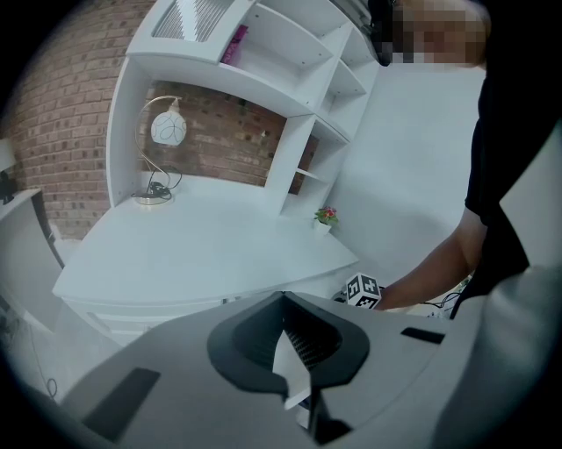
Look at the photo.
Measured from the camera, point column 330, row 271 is 45.0 centimetres away.
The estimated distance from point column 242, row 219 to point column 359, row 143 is 90.5 centimetres.
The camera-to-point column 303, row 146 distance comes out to 52.7 centimetres.
